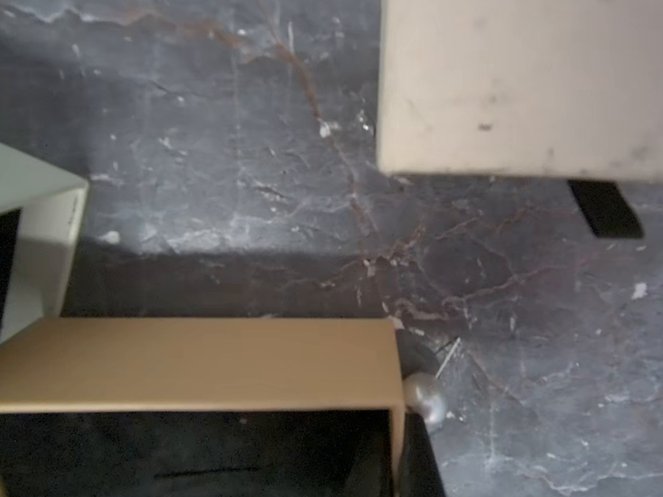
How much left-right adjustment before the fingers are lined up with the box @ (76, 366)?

0.065 metres to the left

